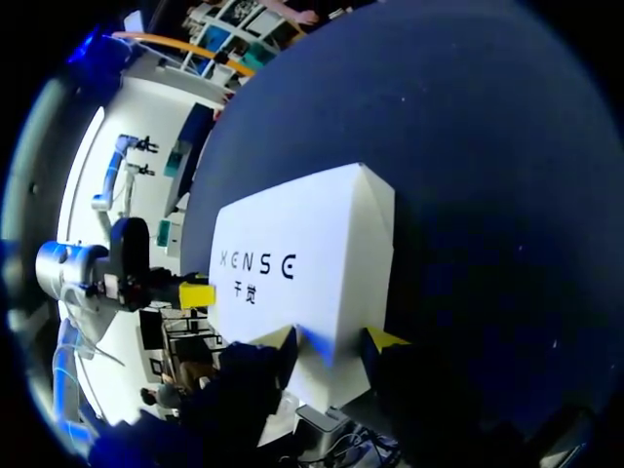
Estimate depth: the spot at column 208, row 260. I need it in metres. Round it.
0.35m
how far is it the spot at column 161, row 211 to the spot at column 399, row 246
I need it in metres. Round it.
3.13m
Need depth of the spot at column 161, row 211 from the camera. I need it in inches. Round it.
84in
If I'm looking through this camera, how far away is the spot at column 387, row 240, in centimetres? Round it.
12cm
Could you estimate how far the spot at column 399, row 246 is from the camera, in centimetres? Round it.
13cm
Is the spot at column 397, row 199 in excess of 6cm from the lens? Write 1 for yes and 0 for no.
1
